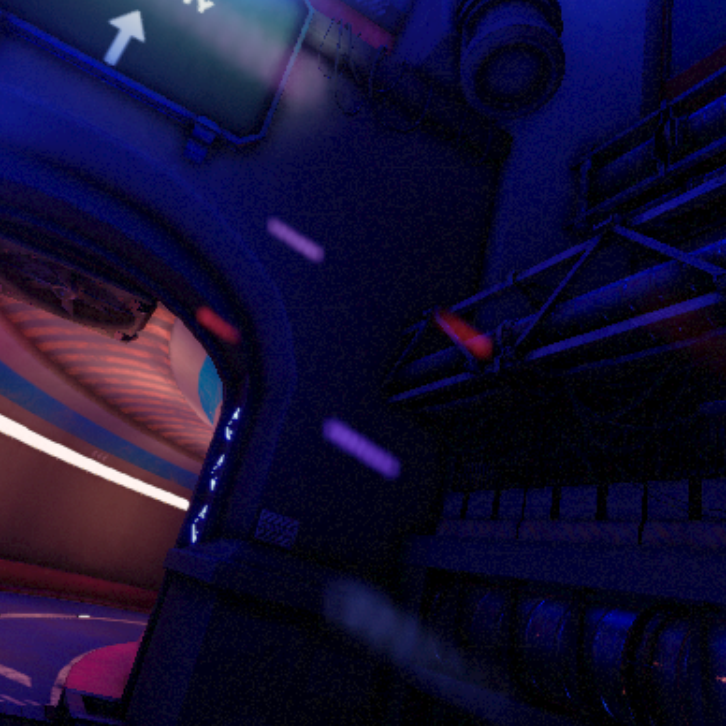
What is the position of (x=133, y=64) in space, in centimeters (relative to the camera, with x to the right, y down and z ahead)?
(-533, -691, 1315)

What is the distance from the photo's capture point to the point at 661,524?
920 centimetres

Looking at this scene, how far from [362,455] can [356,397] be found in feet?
4.62

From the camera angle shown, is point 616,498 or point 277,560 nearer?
point 616,498

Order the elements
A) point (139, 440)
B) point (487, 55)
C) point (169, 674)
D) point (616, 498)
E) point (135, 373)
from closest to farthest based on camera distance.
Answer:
point (616, 498) < point (169, 674) < point (487, 55) < point (135, 373) < point (139, 440)

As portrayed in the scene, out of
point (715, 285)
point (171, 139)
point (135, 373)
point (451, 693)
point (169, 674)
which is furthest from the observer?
point (135, 373)

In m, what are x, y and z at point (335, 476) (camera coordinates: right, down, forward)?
(-0.69, 2.62, 14.14)

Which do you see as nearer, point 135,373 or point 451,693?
point 451,693

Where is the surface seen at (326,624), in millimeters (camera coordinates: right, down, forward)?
(-820, 5432, 12832)

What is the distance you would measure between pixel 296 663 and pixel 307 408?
5.28m

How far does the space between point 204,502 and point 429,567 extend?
671 cm

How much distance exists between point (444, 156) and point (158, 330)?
1288 centimetres

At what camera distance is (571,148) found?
18.4 meters

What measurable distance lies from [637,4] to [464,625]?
67.3 ft

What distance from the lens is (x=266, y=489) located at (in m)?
13.2

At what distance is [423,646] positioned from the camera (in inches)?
510

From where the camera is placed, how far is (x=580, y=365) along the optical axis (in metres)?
11.0

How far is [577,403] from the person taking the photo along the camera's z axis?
1140cm

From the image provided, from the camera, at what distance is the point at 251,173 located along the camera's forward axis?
1480 cm

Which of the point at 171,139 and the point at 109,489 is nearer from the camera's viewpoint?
the point at 171,139

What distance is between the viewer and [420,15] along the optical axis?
19584 millimetres

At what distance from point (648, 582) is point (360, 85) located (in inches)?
552

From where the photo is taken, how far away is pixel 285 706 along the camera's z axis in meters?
12.1
